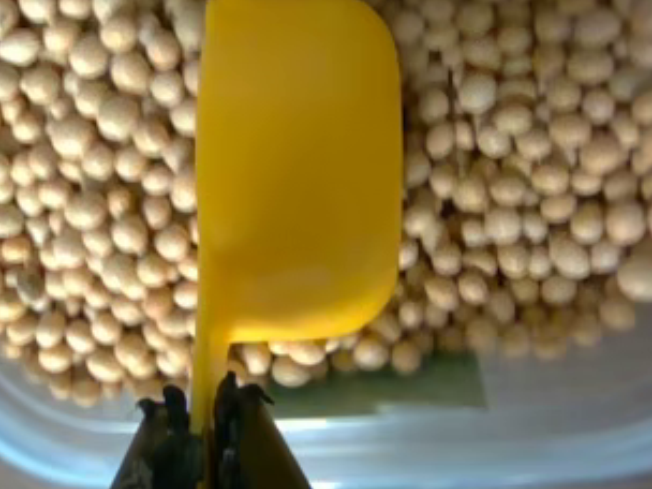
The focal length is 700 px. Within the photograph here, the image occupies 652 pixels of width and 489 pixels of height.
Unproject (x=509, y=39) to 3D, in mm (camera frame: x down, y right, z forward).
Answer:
(-36, 31, 128)

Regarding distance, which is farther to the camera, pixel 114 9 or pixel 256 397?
pixel 114 9

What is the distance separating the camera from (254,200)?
0.100 meters

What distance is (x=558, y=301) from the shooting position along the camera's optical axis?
14.3cm

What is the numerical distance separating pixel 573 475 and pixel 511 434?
1.1cm

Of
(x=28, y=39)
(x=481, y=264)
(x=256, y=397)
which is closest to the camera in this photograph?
(x=256, y=397)

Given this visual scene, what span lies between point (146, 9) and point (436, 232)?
0.069 m

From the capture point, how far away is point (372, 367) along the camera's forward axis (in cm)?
14.3

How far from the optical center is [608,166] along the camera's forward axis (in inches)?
5.18

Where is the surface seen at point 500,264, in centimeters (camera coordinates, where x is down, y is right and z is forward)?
(0.4, 3.2, 14.2)

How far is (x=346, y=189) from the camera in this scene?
10.5 cm

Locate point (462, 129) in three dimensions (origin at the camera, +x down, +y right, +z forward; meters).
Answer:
(-0.021, 0.024, 0.134)

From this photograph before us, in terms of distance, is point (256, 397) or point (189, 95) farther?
point (189, 95)

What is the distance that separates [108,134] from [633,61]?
9.3 cm

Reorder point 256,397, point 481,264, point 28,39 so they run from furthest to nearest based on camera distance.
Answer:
point 481,264
point 28,39
point 256,397

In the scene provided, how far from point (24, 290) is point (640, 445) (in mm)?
113

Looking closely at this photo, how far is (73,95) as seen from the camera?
12.5 cm

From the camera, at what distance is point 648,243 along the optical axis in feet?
0.442

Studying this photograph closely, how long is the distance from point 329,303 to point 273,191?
1.8 centimetres

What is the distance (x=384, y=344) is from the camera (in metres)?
0.143

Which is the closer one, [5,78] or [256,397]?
[256,397]

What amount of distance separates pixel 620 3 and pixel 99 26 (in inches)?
3.54

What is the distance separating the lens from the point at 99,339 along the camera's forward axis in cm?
14.1
